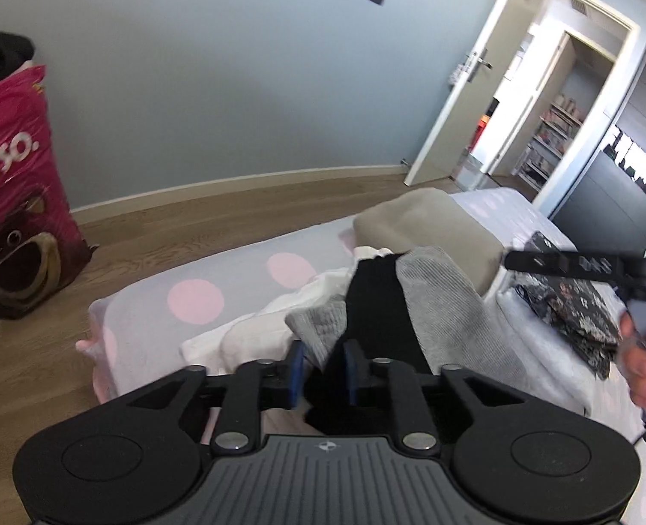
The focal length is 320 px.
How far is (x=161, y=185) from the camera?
3.735 ft

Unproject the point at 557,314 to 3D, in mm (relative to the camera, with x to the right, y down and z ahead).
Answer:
(314, 67, 339)

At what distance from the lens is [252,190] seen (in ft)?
4.71

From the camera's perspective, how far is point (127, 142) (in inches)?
35.82

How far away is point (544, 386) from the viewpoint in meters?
0.35

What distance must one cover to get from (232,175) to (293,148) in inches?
12.24

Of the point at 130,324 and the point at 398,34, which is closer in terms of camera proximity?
the point at 130,324

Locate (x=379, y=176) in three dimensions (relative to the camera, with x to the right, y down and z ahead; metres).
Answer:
(0.357, -0.547, 1.969)

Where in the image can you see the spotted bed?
(196,302)

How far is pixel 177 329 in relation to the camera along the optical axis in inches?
13.56

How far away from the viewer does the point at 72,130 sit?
2.385ft

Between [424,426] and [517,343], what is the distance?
0.40 meters

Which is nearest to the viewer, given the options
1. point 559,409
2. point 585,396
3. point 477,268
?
point 559,409

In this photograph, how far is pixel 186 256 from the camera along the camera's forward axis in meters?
1.05

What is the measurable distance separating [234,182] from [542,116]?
4.11 meters

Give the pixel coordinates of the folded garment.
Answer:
(432, 294)

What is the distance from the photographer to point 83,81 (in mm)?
642

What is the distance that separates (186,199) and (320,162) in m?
0.71

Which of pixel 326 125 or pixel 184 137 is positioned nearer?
pixel 184 137
